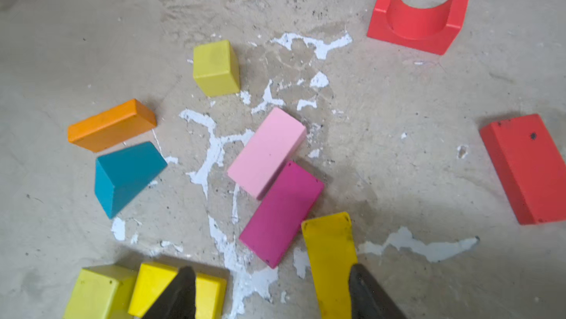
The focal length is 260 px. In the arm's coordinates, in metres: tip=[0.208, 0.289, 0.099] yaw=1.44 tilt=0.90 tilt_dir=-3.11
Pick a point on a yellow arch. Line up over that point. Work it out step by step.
Yellow arch: at (330, 263)
Spot straight below the gripper: (294, 269)
Gap right in the picture ≈ 0.024 m
Gap up in the picture ≈ 0.004 m
Picture right, in the arm's axes = (cos(yaw), sin(yaw)) = (cos(1.44), sin(1.44)) = (0.130, 0.991)
Picture up, in the arm's axes = (-sin(yaw), cos(yaw)) = (-0.991, 0.130)
Move = gap right × picture right + gap up × picture up = 0.024 × (0.130, 0.991) + 0.004 × (-0.991, 0.130) = (-0.001, 0.024) m
New position = tip + move = (0.208, 0.289) + (-0.001, 0.024) = (0.207, 0.313) m
Length of the move = √((-0.001)² + 0.024²) = 0.024 m
Lined up already (within 0.02 m)? 0.024 ≥ 0.02, so no
